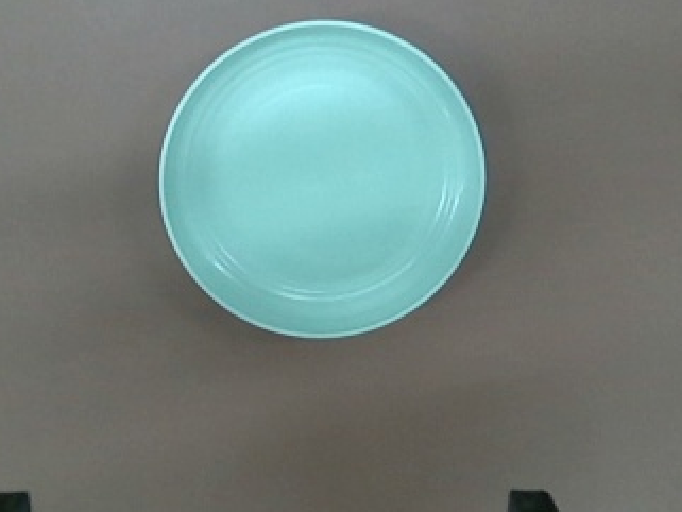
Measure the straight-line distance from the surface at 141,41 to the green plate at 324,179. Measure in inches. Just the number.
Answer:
5.5
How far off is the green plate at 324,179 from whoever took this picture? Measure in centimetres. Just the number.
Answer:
51.8
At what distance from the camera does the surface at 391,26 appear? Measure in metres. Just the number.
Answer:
0.496
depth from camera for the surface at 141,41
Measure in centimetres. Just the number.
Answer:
48.8
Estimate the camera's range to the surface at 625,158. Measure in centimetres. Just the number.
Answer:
53.3
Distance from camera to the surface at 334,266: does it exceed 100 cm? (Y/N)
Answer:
N
